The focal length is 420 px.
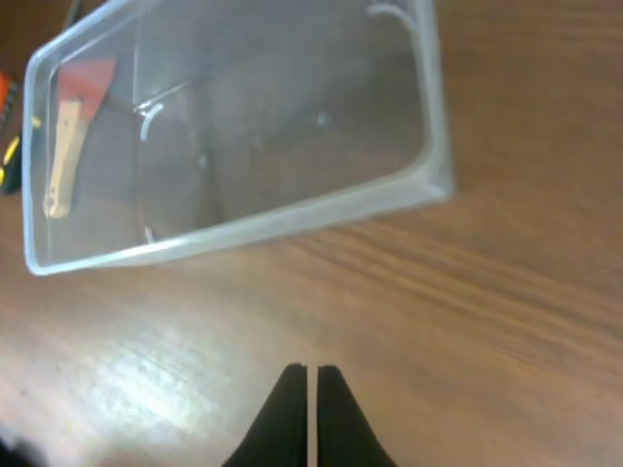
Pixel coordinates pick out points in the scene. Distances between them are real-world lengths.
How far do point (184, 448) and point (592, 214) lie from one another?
1.136 feet

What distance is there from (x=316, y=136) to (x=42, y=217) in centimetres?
22.5

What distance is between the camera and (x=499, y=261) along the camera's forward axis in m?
0.25

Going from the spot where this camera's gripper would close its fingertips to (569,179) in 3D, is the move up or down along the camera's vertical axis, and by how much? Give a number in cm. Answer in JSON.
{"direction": "up", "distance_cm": 6.6}

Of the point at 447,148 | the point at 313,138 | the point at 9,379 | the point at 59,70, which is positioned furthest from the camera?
the point at 9,379

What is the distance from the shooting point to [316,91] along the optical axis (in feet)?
1.08

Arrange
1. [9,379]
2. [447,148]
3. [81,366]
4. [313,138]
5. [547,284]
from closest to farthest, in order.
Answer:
1. [547,284]
2. [447,148]
3. [313,138]
4. [81,366]
5. [9,379]

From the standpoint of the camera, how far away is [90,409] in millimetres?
414

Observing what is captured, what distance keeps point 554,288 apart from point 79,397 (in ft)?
1.44

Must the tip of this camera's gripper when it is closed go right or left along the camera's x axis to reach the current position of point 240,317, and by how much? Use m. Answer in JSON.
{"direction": "left", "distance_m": 0.057}

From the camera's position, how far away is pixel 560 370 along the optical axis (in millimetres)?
233

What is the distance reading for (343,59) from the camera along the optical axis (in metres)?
0.32

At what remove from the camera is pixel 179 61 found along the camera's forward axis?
376 mm

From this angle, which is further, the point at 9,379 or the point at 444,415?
the point at 9,379

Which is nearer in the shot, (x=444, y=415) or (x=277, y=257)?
(x=444, y=415)

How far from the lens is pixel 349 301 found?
29.6 centimetres

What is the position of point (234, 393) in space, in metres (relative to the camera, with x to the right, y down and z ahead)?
(-0.061, 0.127, 0.335)

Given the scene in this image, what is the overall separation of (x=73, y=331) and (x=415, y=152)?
0.39m

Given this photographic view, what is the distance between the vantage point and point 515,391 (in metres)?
0.24

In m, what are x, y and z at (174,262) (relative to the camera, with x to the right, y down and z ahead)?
(-0.124, 0.026, 0.381)

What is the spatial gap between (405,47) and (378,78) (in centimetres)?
2.8

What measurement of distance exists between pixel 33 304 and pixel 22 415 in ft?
0.41

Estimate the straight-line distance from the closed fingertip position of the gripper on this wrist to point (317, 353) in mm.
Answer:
216

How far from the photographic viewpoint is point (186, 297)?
1.213ft

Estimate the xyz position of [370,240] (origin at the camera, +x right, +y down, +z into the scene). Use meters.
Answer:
(0.041, 0.005, 0.294)

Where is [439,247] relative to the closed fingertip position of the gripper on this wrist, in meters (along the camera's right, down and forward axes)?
(0.083, -0.026, 0.177)

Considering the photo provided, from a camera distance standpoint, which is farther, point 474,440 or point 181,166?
point 181,166
